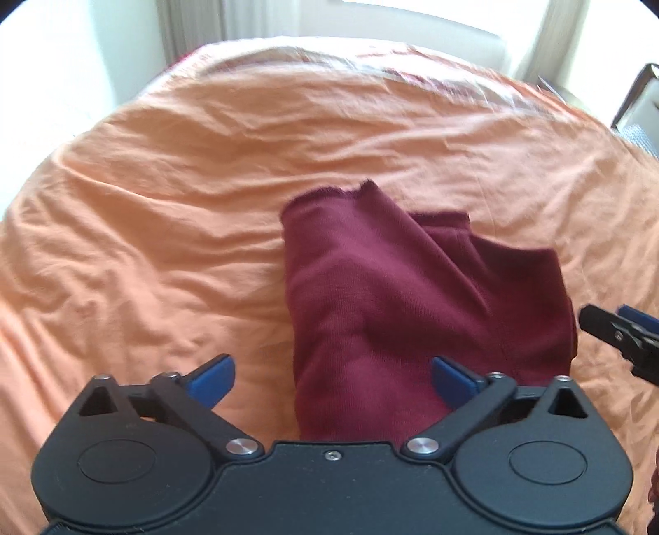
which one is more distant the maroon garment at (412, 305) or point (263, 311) point (263, 311)
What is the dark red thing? It is a folded knit garment.
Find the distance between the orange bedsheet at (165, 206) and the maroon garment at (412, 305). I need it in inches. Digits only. 11.5
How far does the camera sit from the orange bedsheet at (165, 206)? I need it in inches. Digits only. 12.4
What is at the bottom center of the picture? It is a dark grey robotic gripper with two jaws.
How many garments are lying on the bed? There is one garment on the bed.
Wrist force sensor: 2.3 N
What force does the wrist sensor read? 2.3 N
